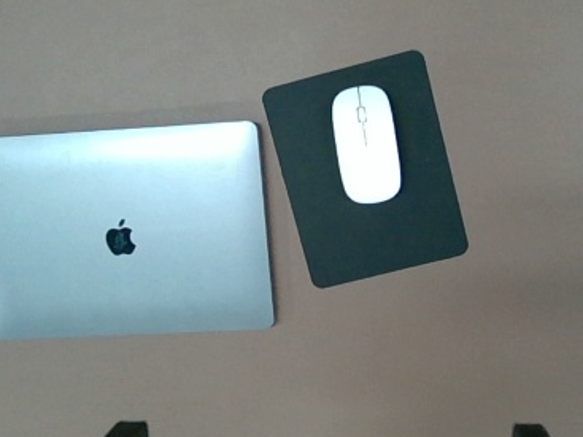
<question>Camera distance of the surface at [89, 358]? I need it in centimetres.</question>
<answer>68.7 cm</answer>
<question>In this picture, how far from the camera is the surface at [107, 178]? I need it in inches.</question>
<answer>25.5 in</answer>
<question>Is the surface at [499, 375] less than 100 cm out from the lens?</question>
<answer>Yep</answer>
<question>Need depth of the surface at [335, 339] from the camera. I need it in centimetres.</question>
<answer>64.2 cm</answer>
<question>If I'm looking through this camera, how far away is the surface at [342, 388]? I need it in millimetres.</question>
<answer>649 mm</answer>
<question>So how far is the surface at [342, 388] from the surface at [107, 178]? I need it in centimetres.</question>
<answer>32.4 cm</answer>
